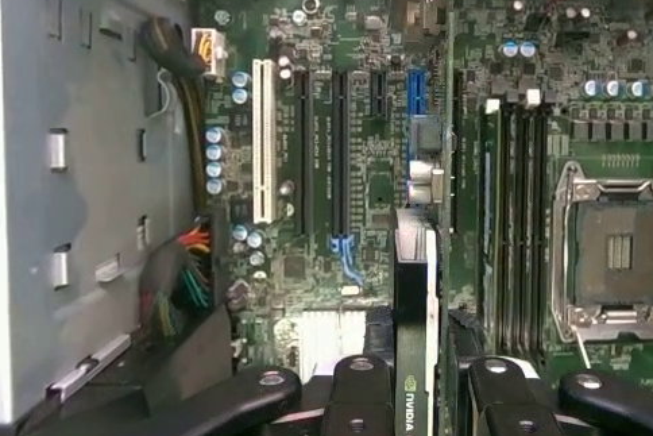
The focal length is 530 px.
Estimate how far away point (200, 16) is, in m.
0.287
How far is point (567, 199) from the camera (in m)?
0.292
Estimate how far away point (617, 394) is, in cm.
9.4
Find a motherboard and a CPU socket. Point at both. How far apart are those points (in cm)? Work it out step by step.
Motherboard: at (579, 132), depth ~ 29.1 cm
CPU socket: at (621, 274), depth ~ 29.9 cm
Gap in the image plane ~ 8.4 cm
Depth gap = 29.9 - 29.1 = 0.8 cm
Straight-line distance = sqrt(gap in the image plane**2 + depth gap**2) = sqrt(8.4**2 + 0.8**2) = 8.4 cm
